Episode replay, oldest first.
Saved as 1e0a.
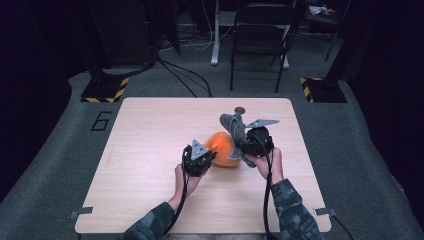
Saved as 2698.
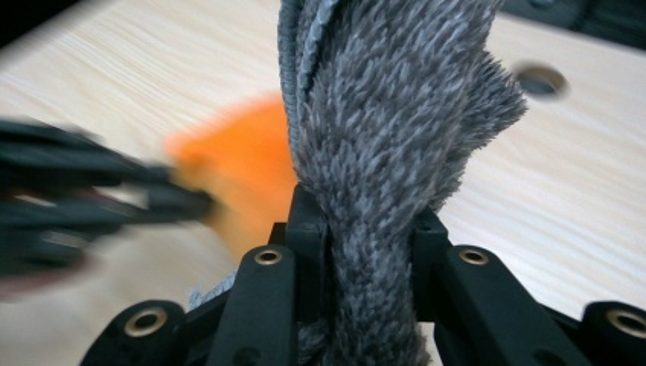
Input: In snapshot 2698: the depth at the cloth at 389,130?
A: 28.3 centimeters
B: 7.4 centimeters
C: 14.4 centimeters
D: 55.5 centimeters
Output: B
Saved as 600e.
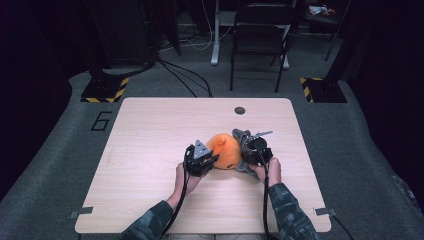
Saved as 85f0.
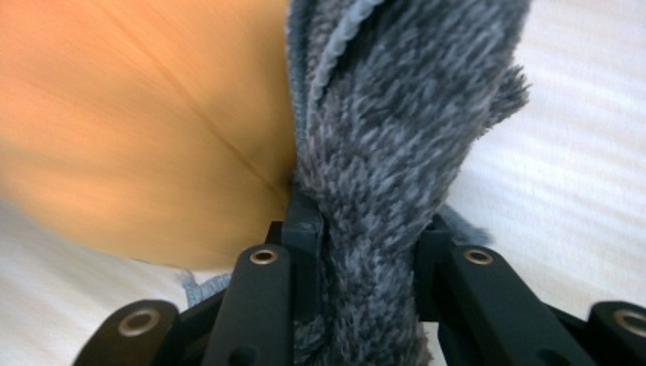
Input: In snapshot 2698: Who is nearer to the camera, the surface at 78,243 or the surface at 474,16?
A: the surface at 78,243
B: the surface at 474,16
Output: B
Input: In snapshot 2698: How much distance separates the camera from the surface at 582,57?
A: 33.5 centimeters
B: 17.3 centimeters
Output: A
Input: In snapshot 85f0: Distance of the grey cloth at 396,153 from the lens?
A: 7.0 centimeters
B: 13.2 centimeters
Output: A
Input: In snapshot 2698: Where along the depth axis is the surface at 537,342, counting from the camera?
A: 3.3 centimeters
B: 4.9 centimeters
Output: B
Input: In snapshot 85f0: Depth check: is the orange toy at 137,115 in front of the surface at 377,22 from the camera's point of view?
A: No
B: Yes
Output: A
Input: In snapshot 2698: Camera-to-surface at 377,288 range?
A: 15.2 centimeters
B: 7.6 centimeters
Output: B
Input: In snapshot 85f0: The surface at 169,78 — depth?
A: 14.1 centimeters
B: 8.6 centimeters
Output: B
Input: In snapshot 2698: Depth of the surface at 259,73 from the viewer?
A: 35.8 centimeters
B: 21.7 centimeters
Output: A
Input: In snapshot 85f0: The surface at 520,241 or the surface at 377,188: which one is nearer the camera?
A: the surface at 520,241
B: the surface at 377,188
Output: B
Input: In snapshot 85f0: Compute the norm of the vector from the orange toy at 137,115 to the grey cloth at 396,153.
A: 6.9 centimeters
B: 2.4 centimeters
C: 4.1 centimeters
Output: A
